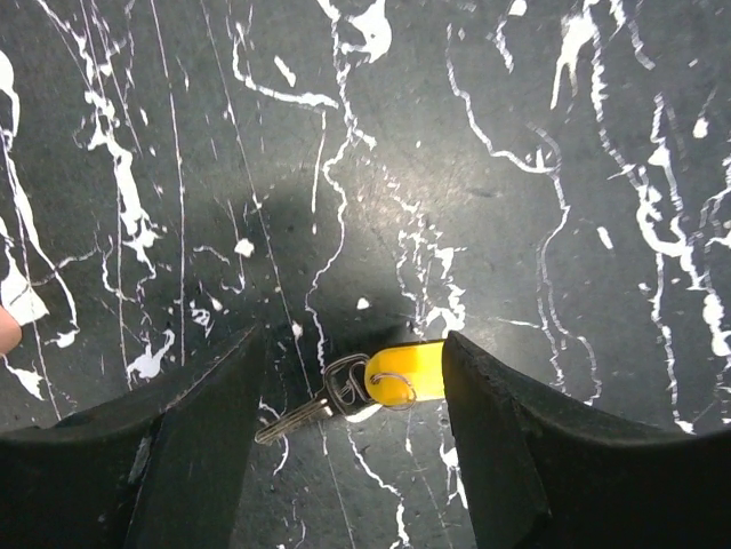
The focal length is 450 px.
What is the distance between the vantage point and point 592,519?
0.058 m

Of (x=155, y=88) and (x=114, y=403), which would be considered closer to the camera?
(x=114, y=403)

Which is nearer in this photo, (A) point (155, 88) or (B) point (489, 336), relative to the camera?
(A) point (155, 88)

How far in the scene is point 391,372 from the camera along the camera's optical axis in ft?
0.555

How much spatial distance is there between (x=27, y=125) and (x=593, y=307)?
0.727ft

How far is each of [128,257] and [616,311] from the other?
0.192m

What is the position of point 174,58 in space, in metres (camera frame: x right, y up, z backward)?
(-0.064, 0.076, -0.155)

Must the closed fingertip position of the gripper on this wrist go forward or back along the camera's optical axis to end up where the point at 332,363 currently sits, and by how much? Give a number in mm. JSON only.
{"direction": "forward", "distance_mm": 23}

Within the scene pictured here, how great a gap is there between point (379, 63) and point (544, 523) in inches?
5.94

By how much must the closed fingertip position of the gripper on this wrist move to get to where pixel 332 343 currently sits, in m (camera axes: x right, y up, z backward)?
(-0.007, -0.006, -0.023)

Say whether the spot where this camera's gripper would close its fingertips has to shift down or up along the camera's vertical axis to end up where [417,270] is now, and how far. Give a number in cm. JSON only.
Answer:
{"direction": "up", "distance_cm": 2.2}

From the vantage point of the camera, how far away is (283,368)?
17.1 centimetres

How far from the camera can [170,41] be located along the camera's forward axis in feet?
0.505

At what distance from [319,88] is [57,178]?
97mm

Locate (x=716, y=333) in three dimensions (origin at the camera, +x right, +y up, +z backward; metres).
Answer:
(0.155, -0.024, -0.191)

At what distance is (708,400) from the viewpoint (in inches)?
7.65

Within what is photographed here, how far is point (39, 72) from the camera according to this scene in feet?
0.493

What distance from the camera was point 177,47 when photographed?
154 millimetres

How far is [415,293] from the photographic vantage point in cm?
17.4

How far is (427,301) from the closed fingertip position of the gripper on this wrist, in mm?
40

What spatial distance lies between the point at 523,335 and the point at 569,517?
0.124m

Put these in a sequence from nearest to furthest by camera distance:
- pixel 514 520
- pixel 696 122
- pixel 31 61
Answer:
pixel 514 520, pixel 31 61, pixel 696 122

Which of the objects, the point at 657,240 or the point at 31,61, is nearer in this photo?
the point at 31,61

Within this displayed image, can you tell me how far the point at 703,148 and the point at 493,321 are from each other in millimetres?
112

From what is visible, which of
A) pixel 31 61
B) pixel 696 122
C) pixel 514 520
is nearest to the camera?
pixel 514 520

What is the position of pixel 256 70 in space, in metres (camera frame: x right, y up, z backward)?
(-0.036, 0.074, -0.158)

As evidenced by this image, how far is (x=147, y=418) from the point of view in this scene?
0.234 ft
